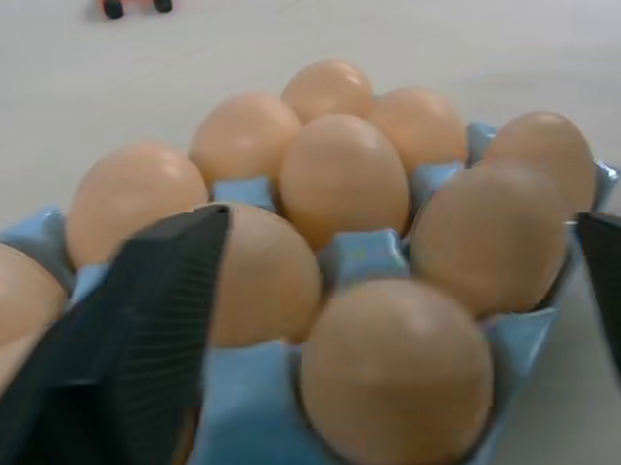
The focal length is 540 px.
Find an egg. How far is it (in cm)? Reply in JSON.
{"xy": [394, 373], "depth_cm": 10.0}
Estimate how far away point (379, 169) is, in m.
0.155
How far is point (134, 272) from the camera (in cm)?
7.0
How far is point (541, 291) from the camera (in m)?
0.134
